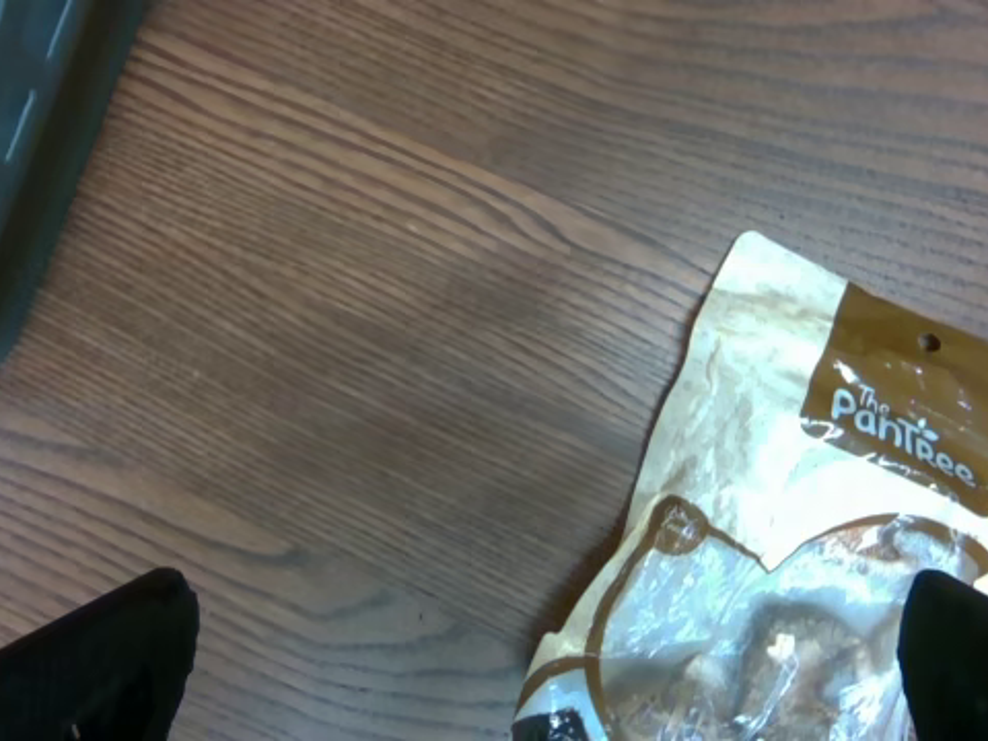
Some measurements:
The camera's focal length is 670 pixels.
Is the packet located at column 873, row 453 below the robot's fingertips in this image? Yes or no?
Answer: no
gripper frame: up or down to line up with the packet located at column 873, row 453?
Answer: down
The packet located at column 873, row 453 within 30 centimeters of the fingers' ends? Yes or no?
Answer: yes
